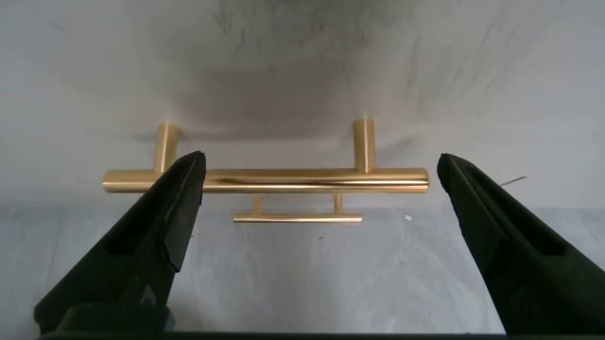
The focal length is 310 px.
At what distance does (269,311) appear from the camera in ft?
1.676

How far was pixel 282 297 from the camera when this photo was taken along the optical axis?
509 mm

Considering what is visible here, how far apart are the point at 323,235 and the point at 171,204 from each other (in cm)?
41.0

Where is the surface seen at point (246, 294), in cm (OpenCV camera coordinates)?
(-9.0, 20.7, 51.1)

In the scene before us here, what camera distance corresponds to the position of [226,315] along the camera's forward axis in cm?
51.6

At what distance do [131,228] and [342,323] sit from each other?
49.7 centimetres

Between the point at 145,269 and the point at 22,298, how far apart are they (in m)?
0.682

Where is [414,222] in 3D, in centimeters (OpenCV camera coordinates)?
(17.8, 8.3, 48.1)

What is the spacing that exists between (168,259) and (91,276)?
0.025 metres

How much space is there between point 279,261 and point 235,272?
0.076 metres

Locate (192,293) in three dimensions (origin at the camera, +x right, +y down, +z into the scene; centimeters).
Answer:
(-18.2, 20.9, 51.9)

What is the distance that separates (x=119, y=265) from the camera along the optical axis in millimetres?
82

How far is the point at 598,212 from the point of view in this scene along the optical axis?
0.459 meters

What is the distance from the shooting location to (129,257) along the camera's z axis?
0.084 metres

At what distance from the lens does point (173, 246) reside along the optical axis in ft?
0.335

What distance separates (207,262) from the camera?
0.518 meters

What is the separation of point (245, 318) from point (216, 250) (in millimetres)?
122

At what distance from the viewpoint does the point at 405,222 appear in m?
0.482
